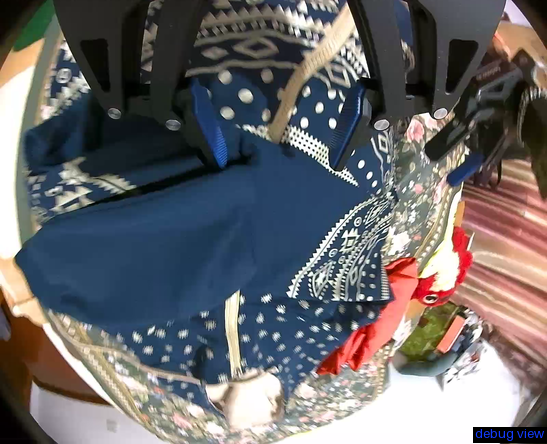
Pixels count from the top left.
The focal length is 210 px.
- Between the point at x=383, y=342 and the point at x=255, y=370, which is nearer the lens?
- The point at x=255, y=370, by the look of it.
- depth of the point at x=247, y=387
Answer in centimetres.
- Maybe 20.8 cm.
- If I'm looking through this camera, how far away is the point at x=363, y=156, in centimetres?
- Looks like 19.8 cm.
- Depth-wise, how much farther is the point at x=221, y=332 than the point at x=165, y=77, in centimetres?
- I'd say 14.3 cm.
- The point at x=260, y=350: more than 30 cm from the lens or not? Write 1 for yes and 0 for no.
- 0
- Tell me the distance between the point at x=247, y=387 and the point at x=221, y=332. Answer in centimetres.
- Best guess: 10.6 cm.
